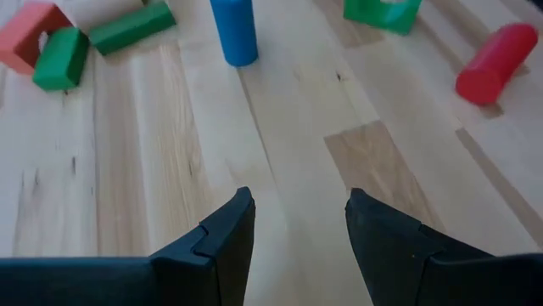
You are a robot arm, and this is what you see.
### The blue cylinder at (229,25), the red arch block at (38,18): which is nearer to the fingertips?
The blue cylinder.

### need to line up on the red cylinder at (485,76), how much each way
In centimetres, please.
Right: 13.4 cm, up: 4.3 cm.

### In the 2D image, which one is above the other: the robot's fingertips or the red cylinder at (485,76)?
The red cylinder at (485,76).

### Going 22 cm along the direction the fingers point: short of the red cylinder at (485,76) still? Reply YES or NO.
NO.

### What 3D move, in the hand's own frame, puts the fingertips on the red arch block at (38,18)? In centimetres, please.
Left: 21.4 cm, up: 8.6 cm, forward: 16.4 cm.

